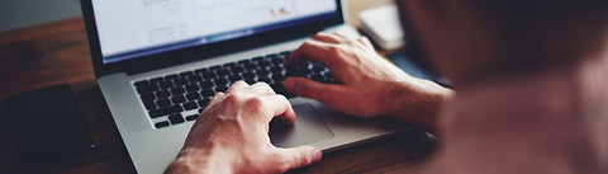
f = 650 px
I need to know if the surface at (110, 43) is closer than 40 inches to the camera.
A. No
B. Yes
B
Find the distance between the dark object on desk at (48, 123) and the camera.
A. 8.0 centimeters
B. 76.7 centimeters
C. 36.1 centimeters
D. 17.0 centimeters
B
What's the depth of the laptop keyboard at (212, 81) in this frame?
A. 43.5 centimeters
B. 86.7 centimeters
B
